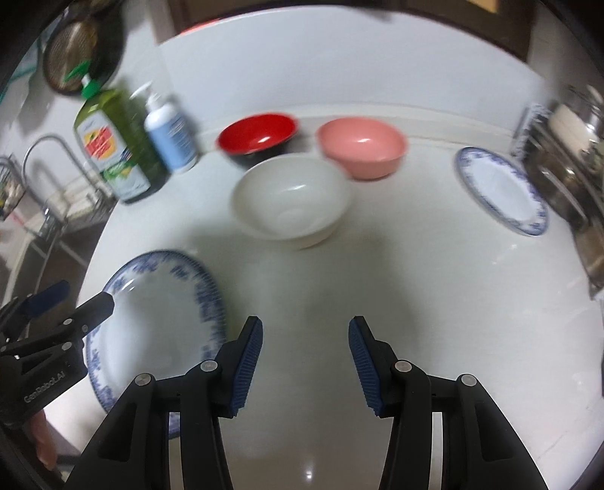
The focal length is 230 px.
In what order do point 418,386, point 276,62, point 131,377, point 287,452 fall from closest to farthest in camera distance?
point 418,386 → point 287,452 → point 131,377 → point 276,62

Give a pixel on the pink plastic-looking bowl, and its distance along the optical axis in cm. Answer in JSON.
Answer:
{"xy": [362, 147], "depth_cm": 31.7}

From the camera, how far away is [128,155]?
0.257 meters

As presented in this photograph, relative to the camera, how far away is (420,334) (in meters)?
0.195

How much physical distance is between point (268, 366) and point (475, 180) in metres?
0.409

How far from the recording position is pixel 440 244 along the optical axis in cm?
24.3

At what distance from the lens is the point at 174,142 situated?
0.980 ft

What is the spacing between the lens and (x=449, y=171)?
1.014 feet

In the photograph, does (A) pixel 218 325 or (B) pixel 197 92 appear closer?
(A) pixel 218 325

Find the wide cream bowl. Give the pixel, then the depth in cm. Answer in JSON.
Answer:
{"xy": [291, 200], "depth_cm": 28.8}

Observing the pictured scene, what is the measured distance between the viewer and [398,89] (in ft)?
0.961

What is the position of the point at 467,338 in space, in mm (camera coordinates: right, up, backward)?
(166, -80, -185)

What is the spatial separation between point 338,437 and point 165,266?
24.8cm

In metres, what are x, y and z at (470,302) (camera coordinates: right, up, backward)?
(0.179, -0.046, -0.204)

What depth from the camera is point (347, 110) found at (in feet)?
1.085

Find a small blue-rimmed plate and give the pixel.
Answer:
(502, 189)

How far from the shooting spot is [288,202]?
288mm

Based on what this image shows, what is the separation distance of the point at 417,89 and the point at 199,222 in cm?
41.6

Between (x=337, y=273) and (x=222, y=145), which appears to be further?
(x=222, y=145)

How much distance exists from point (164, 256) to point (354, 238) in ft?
0.719

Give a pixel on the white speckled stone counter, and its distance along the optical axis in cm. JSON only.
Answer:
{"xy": [434, 294], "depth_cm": 21.4}
